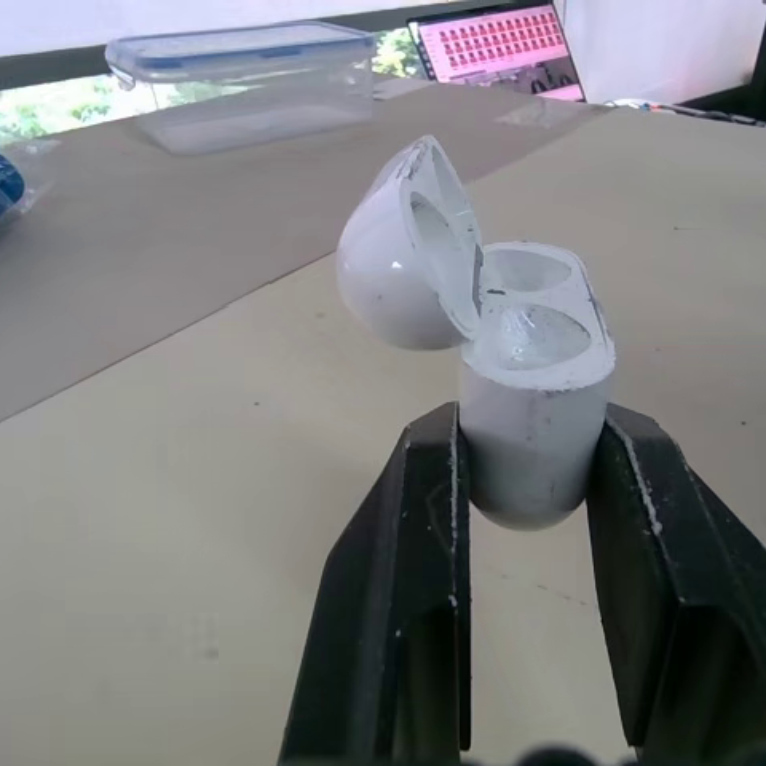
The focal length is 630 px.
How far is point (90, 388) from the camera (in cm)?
24.5
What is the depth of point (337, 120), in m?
0.552
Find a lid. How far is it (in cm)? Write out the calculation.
Location: (184, 56)
Opposite edges: (109, 63), (372, 39)
Size in pixels = √((372 - 109)² + (63 - 39)²) = 264 px
True size ≈ 20.9 cm
Distance = focal length × true size / size in pixels = 630 × 20.9 / 264 = 49.9 cm
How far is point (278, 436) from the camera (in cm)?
22.3
